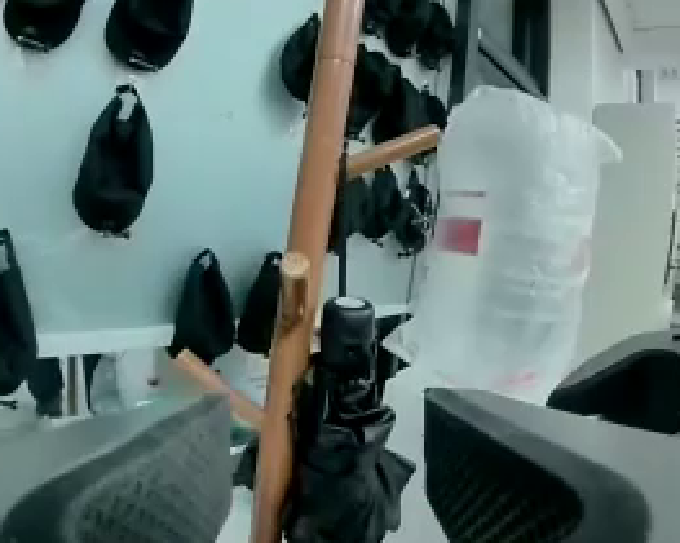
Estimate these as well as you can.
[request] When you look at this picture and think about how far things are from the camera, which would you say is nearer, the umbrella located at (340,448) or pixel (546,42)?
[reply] The umbrella located at (340,448).
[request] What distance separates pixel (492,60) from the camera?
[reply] About 1.438 m.
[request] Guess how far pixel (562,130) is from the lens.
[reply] About 0.517 m.
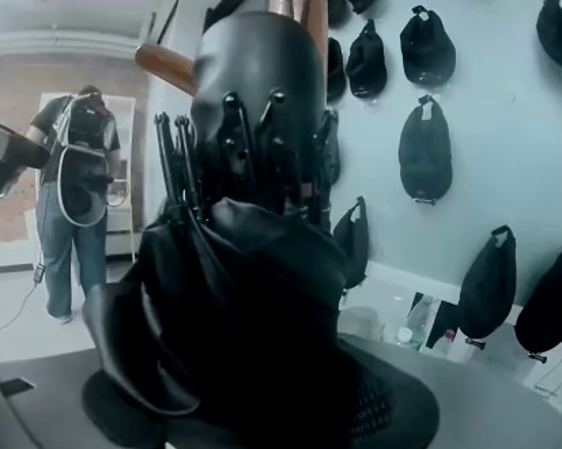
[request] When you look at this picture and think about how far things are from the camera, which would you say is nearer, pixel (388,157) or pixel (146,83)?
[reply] Pixel (388,157).
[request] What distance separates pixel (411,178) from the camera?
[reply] About 0.488 m.
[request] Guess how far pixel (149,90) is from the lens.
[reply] About 2.006 m.
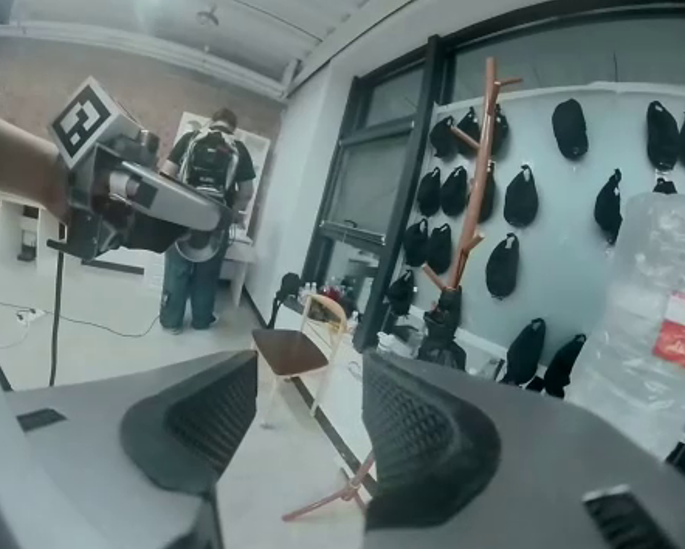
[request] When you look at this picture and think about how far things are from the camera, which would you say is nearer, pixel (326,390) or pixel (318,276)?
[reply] Pixel (326,390).
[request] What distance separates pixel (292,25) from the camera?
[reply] About 1.495 m.
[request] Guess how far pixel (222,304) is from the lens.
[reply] About 2.312 m.
